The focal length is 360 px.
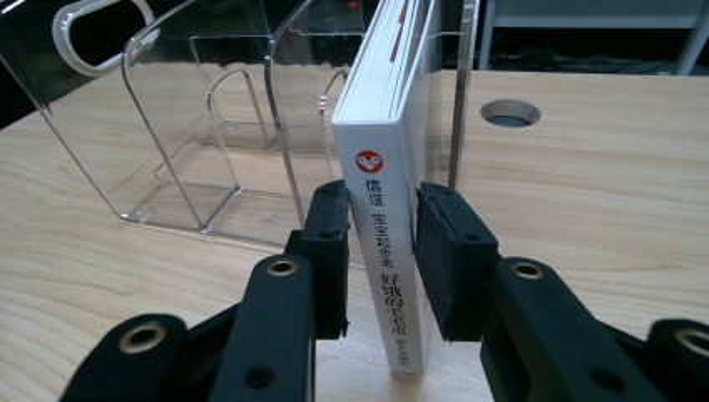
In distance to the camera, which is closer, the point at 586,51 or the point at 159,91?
the point at 159,91

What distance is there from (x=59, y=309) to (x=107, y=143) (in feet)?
0.365

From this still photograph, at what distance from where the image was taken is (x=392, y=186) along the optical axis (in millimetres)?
91

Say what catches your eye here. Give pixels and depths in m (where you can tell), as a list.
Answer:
- clear rack (208, 168)
- white book (385, 201): 0.094 m

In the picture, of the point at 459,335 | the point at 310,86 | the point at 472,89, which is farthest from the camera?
the point at 472,89

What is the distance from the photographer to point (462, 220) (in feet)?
0.271

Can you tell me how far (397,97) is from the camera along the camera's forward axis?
0.284 feet

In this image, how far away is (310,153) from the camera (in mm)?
196

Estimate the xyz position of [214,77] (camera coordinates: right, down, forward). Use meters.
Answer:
(-0.090, -0.081, 0.237)

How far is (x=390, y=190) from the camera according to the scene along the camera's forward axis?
92mm

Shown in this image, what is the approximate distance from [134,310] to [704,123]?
1.384 feet

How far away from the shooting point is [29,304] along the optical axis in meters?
0.224

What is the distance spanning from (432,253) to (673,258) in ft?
0.612

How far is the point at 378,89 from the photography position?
9.0 centimetres

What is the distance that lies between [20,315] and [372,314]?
0.213 m

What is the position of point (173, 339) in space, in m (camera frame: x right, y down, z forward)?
(-0.028, 0.022, 0.057)

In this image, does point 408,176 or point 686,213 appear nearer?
point 408,176

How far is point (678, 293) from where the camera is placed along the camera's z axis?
179 mm
